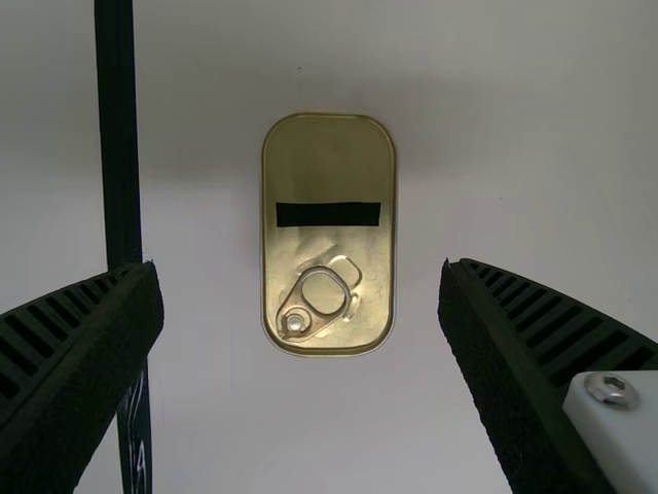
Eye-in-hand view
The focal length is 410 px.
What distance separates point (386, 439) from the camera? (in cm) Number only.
22.8
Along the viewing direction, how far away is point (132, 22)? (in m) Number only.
0.200
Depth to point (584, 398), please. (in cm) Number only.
6.1
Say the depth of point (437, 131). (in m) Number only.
0.214
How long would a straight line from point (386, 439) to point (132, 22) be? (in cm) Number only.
25.9
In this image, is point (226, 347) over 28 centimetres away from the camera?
No.
